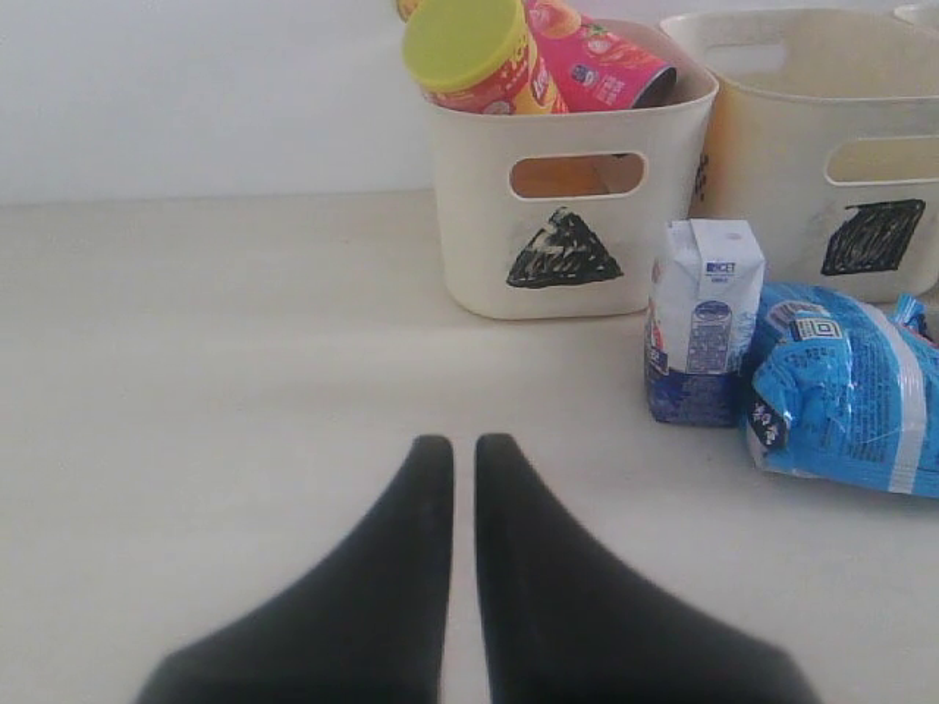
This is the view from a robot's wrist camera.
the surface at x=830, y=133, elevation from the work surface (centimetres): 12.8
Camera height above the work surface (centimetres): 26.8
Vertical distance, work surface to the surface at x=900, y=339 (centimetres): 7.7
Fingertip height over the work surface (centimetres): 17.6
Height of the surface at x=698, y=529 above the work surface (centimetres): 0.0
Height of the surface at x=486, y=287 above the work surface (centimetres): 3.0
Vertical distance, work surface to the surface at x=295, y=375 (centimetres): 0.0
